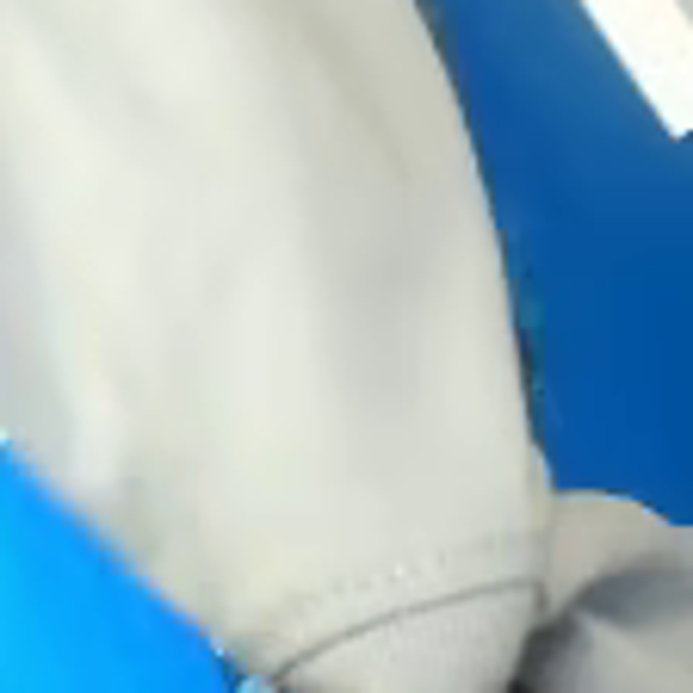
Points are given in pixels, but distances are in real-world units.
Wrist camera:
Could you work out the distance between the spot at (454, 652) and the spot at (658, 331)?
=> 57.0 cm
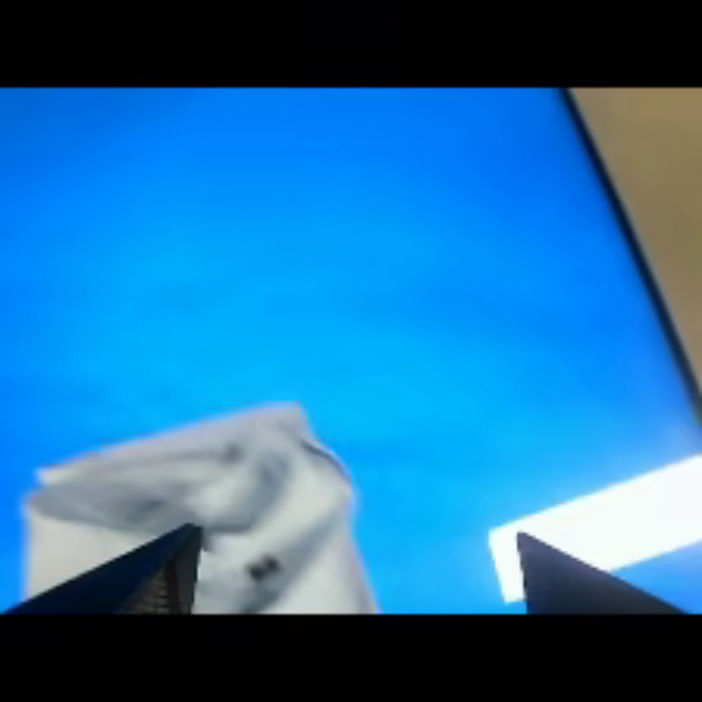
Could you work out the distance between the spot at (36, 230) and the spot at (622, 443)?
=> 38.9 cm
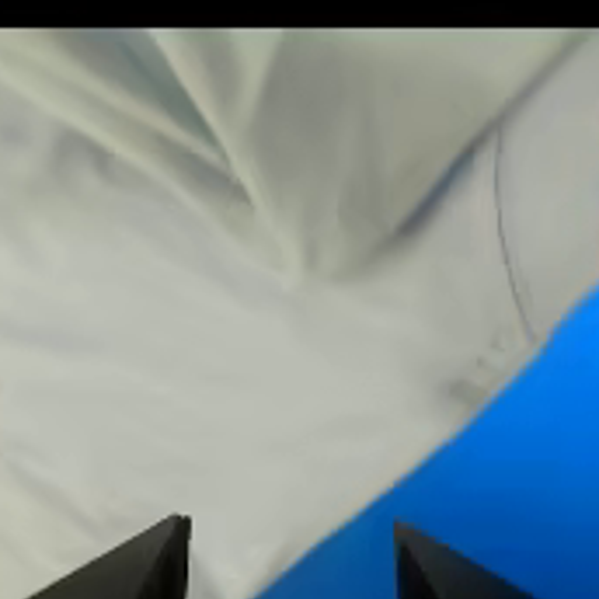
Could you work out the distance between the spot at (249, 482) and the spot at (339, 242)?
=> 9.5 cm
